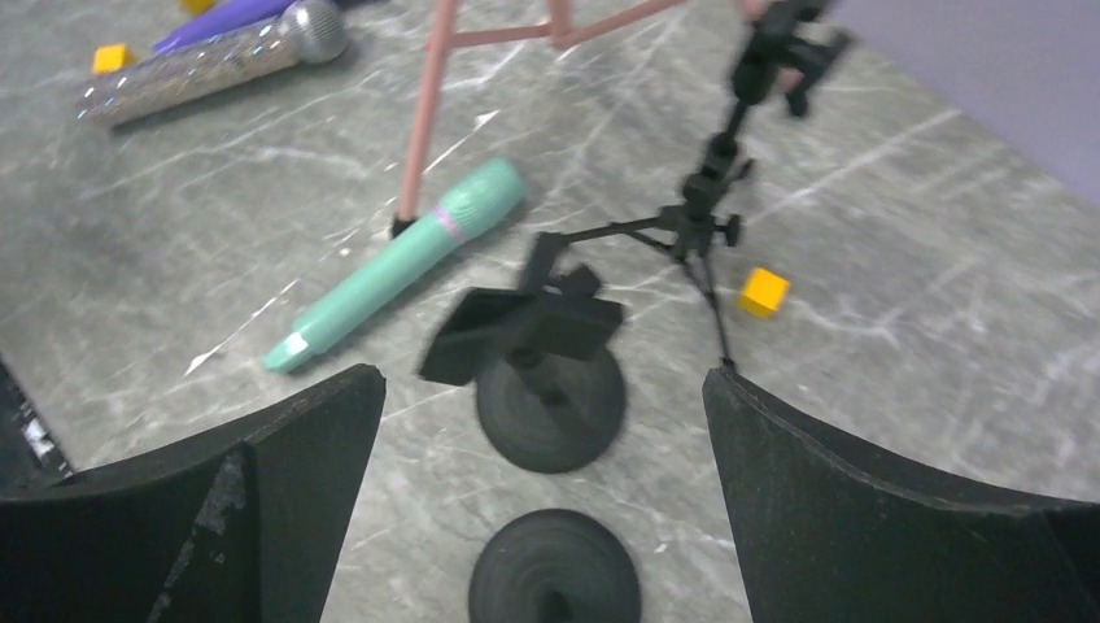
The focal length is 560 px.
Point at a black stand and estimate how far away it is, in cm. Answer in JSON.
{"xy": [555, 576], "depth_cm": 36.9}
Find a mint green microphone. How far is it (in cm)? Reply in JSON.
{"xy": [483, 197], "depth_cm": 41.9}
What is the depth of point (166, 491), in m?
0.07
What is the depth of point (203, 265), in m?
0.46
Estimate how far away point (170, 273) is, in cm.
45.8
